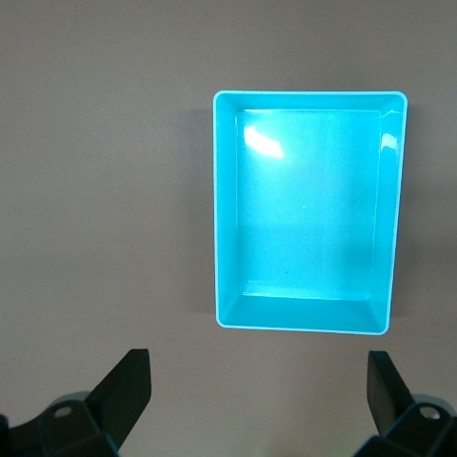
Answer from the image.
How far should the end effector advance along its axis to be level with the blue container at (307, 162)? 418 millimeters
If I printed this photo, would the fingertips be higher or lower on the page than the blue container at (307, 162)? Lower
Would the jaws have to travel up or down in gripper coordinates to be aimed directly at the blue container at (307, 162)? Up
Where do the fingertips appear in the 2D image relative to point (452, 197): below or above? Below
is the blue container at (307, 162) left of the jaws No
